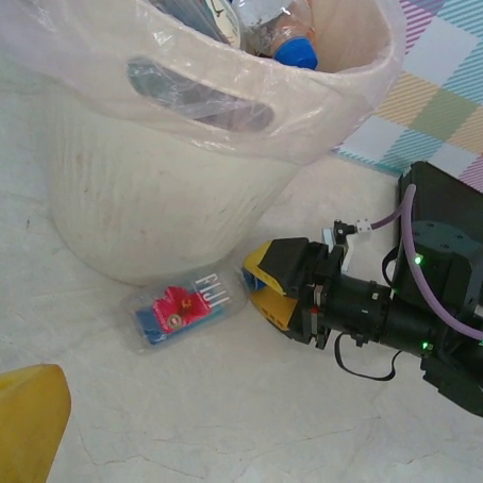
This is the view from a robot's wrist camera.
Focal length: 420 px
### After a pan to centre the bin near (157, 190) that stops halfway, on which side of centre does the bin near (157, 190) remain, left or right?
left

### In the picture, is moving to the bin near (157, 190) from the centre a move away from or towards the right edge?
away from

